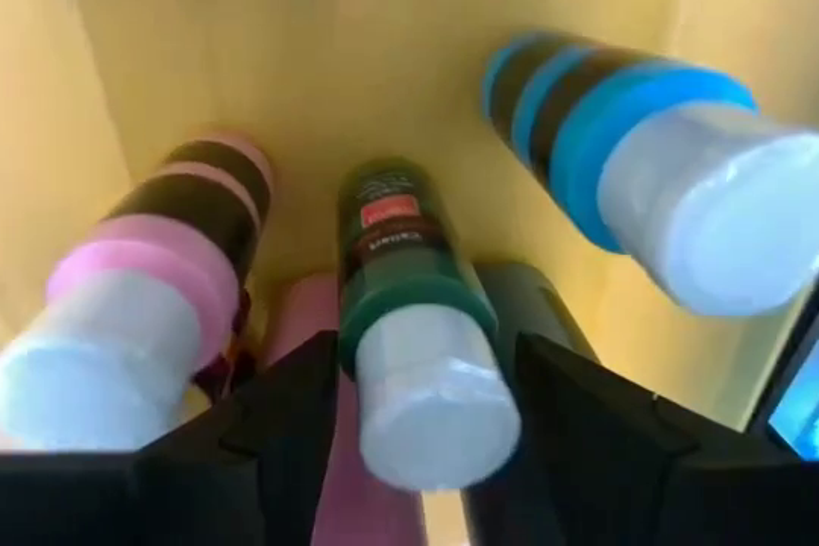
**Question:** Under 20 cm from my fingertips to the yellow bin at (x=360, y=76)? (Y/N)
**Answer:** Y.

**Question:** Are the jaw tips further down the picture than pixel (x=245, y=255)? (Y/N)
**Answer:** Y.

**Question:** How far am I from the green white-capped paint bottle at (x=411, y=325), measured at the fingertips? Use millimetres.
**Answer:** Roughly 26 mm.

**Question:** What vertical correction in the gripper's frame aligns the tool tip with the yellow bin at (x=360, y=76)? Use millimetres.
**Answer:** Up by 58 mm.

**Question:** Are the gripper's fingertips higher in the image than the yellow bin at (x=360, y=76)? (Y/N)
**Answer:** N.

